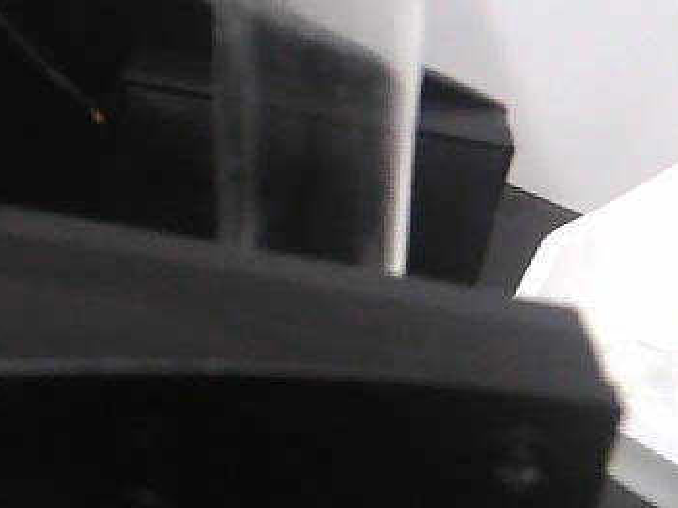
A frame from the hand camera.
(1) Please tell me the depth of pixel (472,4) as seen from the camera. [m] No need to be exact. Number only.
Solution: 0.84
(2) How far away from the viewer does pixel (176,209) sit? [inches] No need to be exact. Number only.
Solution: 6
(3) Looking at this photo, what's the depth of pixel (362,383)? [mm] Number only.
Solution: 67
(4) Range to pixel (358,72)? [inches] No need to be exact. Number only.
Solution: 4
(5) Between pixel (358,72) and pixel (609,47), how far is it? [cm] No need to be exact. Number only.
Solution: 71
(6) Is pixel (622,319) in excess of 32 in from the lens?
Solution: No.
